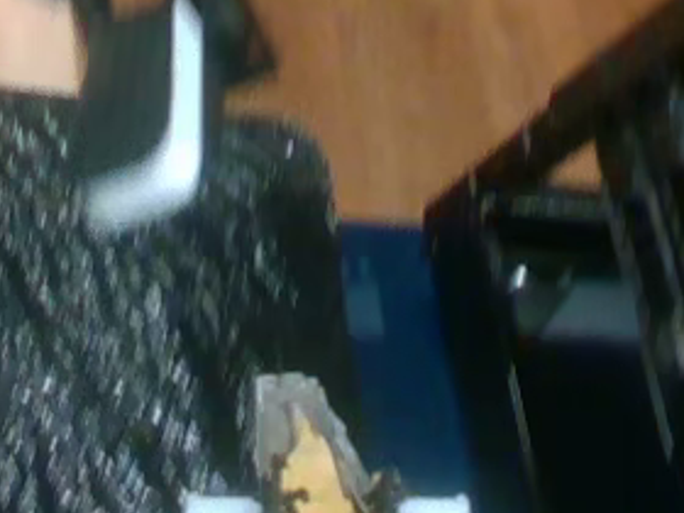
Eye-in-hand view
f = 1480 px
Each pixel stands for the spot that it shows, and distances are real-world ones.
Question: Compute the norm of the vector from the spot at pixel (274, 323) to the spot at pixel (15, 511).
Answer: 0.130 m.

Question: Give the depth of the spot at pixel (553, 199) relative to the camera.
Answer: 0.685 m.

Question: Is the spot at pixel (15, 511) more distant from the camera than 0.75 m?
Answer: Nope.

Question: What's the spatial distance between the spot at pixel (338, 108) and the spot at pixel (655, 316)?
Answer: 1.277 m.

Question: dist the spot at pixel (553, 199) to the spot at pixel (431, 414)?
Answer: 0.114 m.

